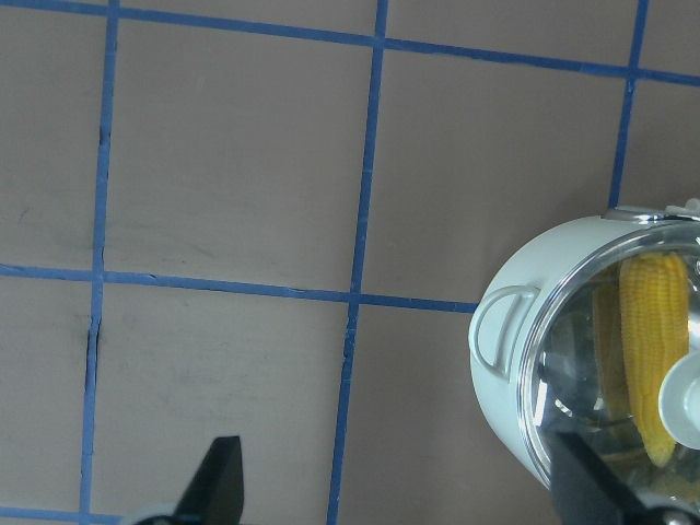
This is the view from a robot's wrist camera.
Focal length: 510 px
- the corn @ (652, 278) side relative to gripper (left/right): Right
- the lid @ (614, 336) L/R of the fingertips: Right
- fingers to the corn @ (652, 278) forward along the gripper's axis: 0.25 m
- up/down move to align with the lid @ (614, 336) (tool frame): 0.04 m down
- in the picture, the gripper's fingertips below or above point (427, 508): Above
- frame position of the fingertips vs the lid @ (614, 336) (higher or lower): Lower
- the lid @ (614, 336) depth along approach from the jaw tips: 0.30 m
